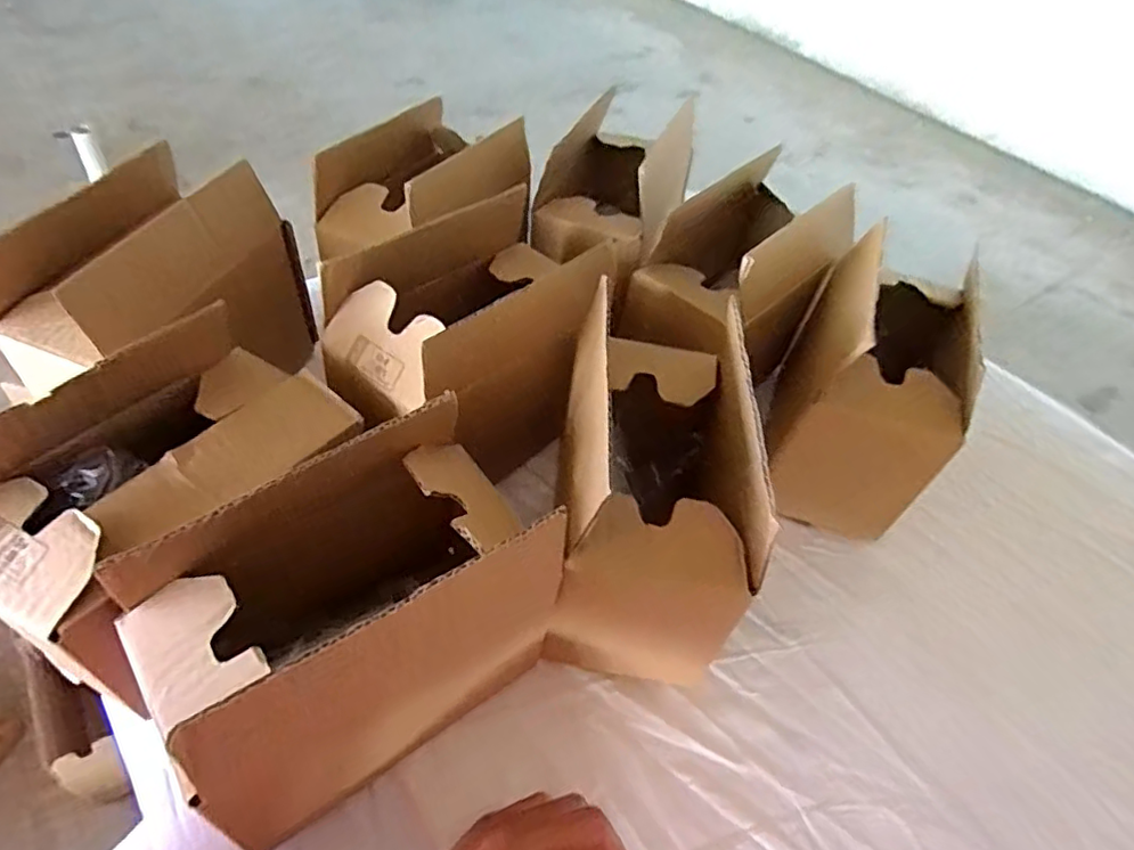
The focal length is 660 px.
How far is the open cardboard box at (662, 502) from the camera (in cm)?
41.2
